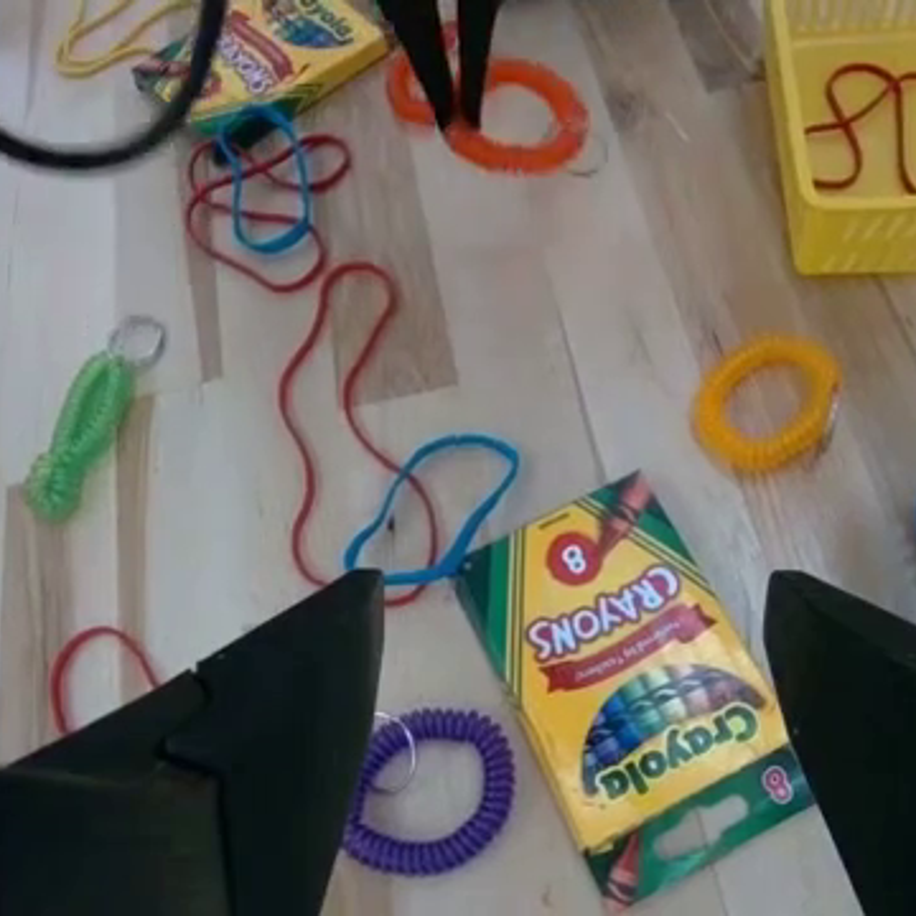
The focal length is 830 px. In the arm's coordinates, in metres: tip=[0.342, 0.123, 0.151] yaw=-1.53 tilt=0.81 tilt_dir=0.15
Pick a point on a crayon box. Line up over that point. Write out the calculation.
Crayon box: at (629, 673)
Spot straight below the gripper: (587, 741)
Offset right in the picture: about 0.013 m
Offset up in the picture: about 0.019 m
Picture right, in the arm's axes = (cos(yaw), sin(yaw)) = (cos(-1.53), sin(-1.53)) = (0.041, -0.999)
Picture up, in the arm's axes = (-sin(yaw), cos(yaw)) = (0.999, 0.041)
Move = offset right * picture right + offset up * picture up = 0.013 * (0.041, -0.999) + 0.019 * (0.999, 0.041) = (0.020, -0.012) m
New position = tip + move = (0.342, 0.123) + (0.020, -0.012) = (0.362, 0.111) m
Distance to move = sqrt(0.020^2 + (-0.012)^2) = 0.023 m
Lined up before moving (within 0.02 m)? 0.023 >= 0.02, so no
